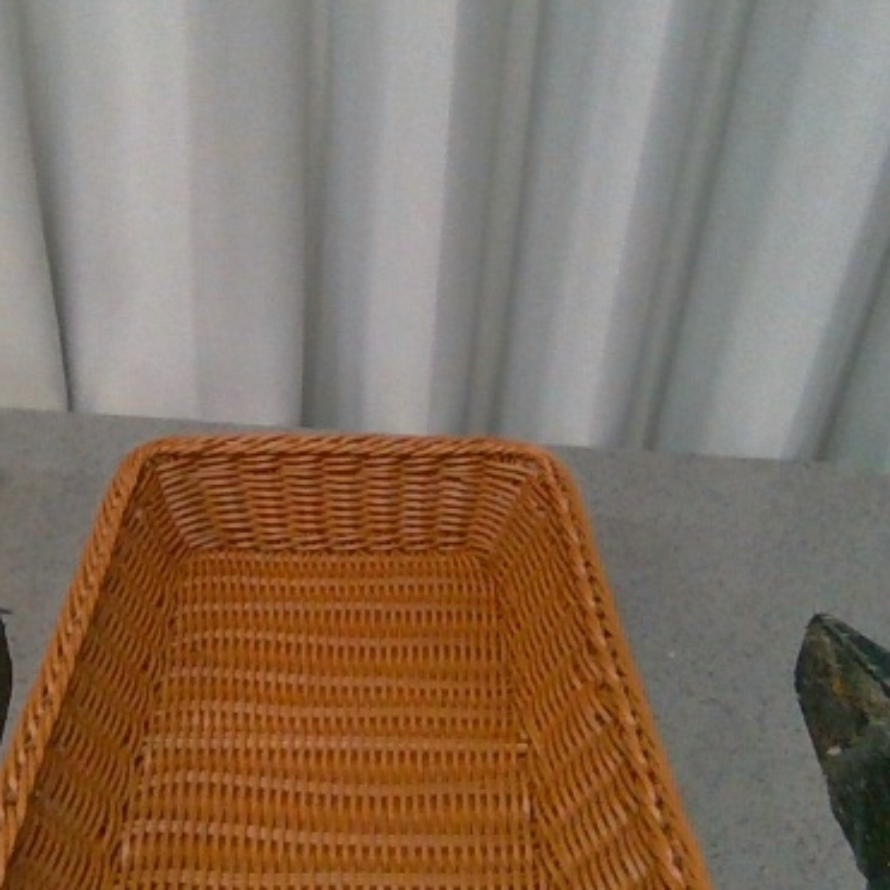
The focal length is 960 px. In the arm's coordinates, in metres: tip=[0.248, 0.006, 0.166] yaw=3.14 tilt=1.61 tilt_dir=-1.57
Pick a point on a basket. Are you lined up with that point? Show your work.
Basket: pixel (329, 466)
Spot straight below the gripper: below the picture
Gap right in the picture ≈ 0.000 m
Gap up in the picture ≈ 0.385 m
Picture right, in the arm's axes = (cos(yaw), sin(yaw)) = (cos(3.14), sin(3.14)) = (-1.000, 0.002)
Picture up, in the arm's axes = (-sin(yaw), cos(yaw)) = (-0.002, -1.000)
Move = gap right × picture right + gap up × picture up = 0.000 × (-1.000, 0.002) + 0.385 × (-0.002, -1.000) = (-0.001, -0.385) m
Target = tip + move = (0.248, 0.006) + (-0.001, -0.385) = (0.247, -0.379) m
Length of the move = √((-0.001)² + (-0.385)²) = 0.385 m
Lined up (within 0.02 m)? 0.385 ≥ 0.02, so no
